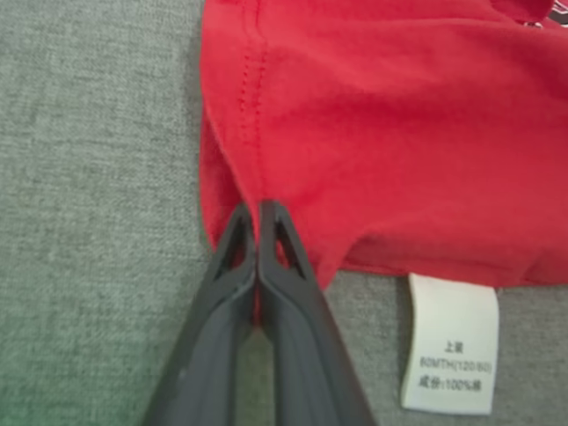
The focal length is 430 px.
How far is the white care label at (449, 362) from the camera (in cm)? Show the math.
True size ~ 3.1 cm
Edges: (446, 412), (456, 282)
Apparent size = sqrt((456 - 446)**2 + (412 - 282)**2) = 130 px
Distance from the camera = focal length * true size / apparent size = 430 * 3.1 / 130 = 10.3 cm
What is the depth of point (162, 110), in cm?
11.3
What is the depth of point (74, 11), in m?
0.122
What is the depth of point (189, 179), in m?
0.106
